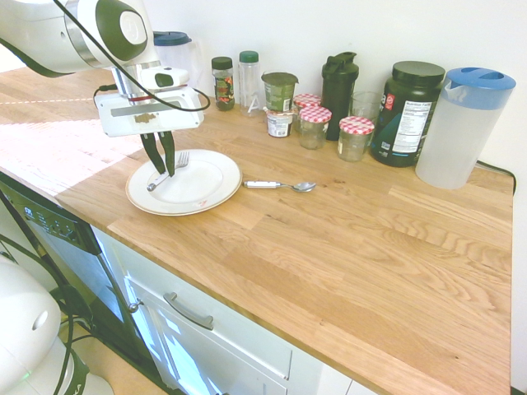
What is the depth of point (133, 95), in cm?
58.6
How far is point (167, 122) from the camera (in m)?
0.614
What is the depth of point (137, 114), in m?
0.614
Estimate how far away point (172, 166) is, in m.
0.670
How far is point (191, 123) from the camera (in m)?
0.611
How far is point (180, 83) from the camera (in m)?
0.569
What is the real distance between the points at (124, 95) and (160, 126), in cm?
8.1
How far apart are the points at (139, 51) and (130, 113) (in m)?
0.141
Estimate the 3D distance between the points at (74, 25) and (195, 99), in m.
0.213
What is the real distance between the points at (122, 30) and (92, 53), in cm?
5.5
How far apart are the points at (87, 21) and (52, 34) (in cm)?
5.7
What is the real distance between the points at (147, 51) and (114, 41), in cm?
10.8
